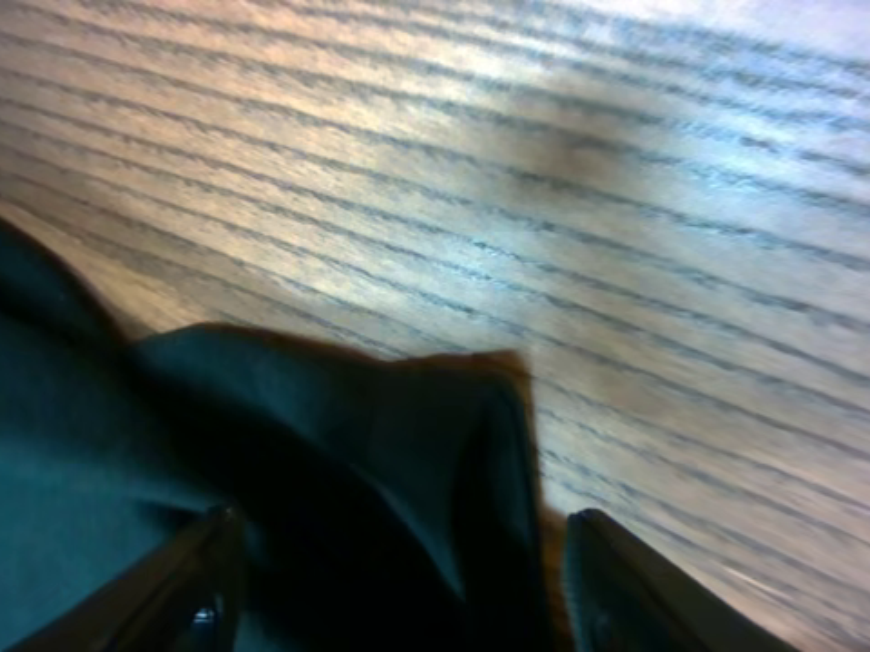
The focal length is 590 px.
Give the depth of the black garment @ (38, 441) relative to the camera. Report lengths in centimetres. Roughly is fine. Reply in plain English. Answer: The distance from the camera to the black garment is 12 cm.
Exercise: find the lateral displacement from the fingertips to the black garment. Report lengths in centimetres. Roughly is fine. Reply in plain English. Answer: The lateral shift required before the jaws line up with the black garment is 7 cm left.
